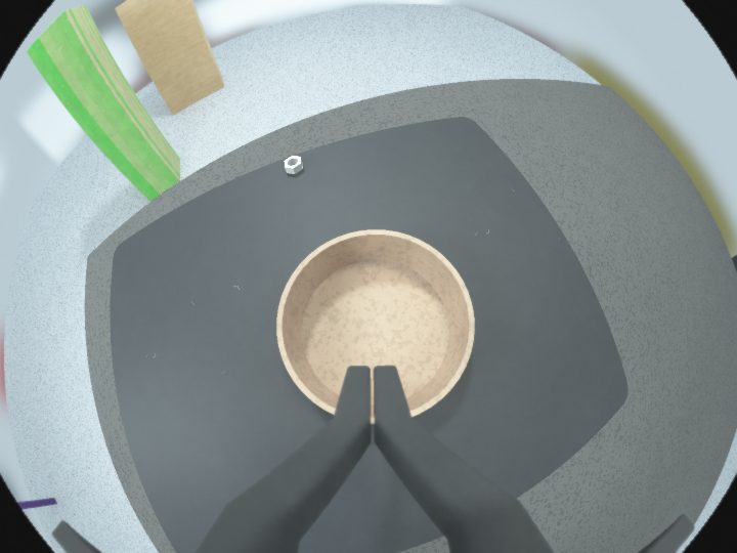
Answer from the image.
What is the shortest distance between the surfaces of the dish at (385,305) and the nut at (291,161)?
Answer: 10 centimeters.
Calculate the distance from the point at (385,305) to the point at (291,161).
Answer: 16 centimeters.
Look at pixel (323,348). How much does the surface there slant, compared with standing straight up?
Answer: 90°.
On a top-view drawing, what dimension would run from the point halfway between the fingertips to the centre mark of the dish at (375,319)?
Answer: 3 centimeters.
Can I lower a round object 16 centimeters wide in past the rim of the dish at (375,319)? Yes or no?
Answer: No.
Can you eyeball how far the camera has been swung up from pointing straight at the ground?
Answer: 21°.
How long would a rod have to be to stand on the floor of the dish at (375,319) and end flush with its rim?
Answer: 3 centimeters.
